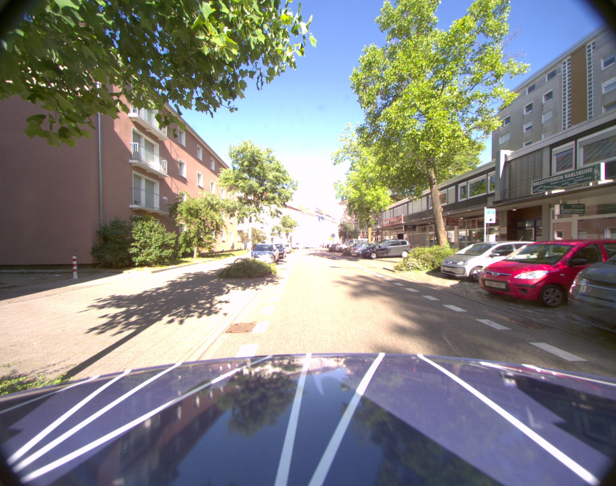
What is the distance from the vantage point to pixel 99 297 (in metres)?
6.53

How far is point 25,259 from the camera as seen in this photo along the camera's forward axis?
10.7 meters

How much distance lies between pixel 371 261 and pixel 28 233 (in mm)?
20413

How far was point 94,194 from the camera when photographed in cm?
1104

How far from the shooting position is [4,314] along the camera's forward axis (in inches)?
197

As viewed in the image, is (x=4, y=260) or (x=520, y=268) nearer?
(x=520, y=268)

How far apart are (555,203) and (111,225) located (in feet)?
77.7

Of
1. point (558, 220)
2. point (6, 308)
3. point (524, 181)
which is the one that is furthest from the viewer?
point (524, 181)

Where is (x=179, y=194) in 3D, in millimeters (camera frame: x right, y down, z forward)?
(-11131, -4344, 18498)

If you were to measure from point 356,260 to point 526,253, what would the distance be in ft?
43.8

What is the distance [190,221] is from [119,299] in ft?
33.1

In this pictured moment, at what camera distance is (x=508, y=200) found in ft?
48.3

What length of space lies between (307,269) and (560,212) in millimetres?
12939

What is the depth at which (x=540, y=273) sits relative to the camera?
16.7ft

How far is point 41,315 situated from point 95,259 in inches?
269

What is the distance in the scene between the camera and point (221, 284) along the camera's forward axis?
8688 millimetres

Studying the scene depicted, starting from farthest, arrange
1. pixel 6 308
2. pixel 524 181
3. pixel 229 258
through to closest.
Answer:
pixel 229 258
pixel 524 181
pixel 6 308

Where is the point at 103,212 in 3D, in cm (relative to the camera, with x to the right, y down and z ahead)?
(-1097, -178, 1155)

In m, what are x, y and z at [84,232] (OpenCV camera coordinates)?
(-11.19, -0.66, 10.79)

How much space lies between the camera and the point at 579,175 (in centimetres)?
940

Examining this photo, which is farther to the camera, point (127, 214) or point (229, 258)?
point (229, 258)

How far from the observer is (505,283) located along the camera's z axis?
17.7 feet
